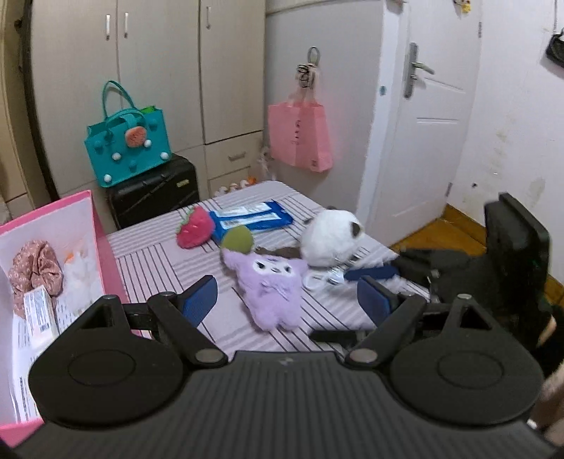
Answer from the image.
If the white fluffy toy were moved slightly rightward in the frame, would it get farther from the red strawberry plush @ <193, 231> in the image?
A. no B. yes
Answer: A
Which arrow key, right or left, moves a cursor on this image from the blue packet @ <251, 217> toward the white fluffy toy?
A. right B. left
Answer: B
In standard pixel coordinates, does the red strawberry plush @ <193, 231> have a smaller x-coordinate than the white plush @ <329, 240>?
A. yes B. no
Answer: A
